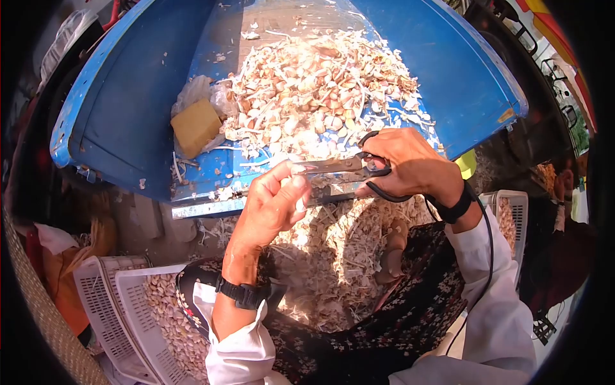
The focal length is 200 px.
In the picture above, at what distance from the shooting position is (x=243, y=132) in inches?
13.46

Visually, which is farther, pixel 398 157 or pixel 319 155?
pixel 319 155

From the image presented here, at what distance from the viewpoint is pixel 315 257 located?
0.545 meters

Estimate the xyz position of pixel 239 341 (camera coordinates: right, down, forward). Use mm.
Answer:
(-82, 206, 186)

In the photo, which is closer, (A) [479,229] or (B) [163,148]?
(A) [479,229]

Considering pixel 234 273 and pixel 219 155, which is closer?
pixel 234 273

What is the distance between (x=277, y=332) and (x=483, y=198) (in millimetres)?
768

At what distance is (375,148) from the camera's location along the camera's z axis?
0.232 metres

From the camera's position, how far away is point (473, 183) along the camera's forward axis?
2.472 feet

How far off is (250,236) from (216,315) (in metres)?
0.132

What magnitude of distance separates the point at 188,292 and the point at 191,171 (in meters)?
0.216

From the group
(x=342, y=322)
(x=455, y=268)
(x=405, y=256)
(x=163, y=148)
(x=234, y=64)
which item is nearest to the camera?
(x=455, y=268)

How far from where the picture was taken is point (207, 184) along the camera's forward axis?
321mm

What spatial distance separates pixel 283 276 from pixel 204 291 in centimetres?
39.9

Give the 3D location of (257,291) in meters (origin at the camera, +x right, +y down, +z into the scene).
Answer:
(-0.062, 0.149, 0.240)

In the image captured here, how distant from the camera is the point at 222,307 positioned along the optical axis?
0.687ft

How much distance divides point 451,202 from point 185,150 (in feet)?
1.385

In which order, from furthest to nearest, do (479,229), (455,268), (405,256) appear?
(405,256) → (455,268) → (479,229)

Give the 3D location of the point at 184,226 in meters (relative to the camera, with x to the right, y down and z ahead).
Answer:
(-0.426, 0.154, 0.604)

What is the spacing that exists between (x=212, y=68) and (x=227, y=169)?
0.293 metres

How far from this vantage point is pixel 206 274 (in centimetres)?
26.8

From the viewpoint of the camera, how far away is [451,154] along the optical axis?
0.342 m

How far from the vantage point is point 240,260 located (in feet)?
0.739
